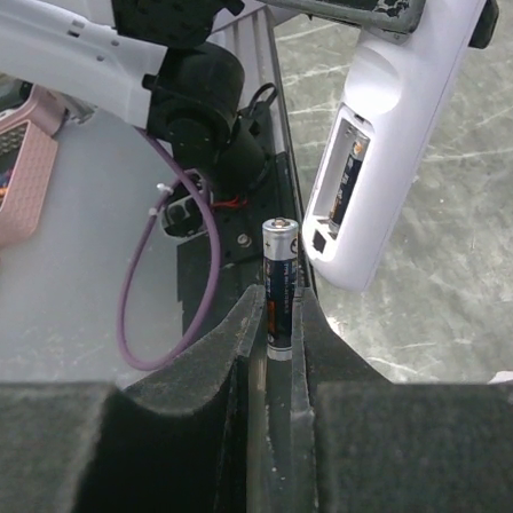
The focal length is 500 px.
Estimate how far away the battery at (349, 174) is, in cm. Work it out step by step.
Real size ≈ 4.1 cm
Opposite edges: (336, 233), (360, 132)
Size in the image = √((360 − 336)² + (233 − 132)²) = 104 px
Distance from the camera = focal length × real size ÷ size in the image = 500 × 4.1 ÷ 104 = 19.7 cm
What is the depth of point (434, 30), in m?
0.15
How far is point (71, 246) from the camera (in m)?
0.57
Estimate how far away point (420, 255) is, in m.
0.39
